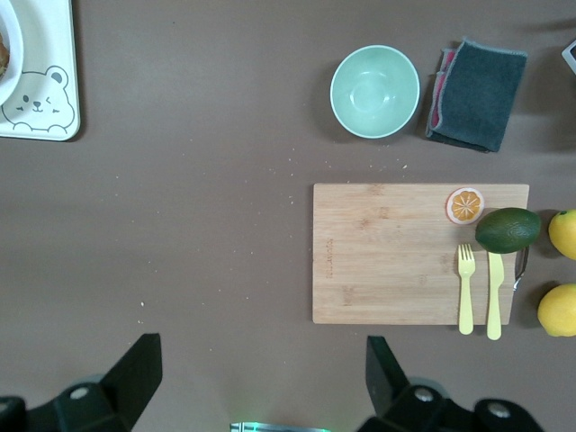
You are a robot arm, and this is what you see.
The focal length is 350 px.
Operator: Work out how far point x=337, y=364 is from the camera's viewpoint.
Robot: 62.6 cm
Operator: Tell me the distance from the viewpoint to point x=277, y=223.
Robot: 57.0 cm
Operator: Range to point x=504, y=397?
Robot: 62.4 cm
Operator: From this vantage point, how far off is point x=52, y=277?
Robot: 61.0 cm
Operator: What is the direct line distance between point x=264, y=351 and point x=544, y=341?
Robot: 48.8 cm
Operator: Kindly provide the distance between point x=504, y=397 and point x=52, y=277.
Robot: 83.7 cm
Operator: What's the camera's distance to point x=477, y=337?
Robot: 59.9 cm
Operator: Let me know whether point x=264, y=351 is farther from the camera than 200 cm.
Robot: No
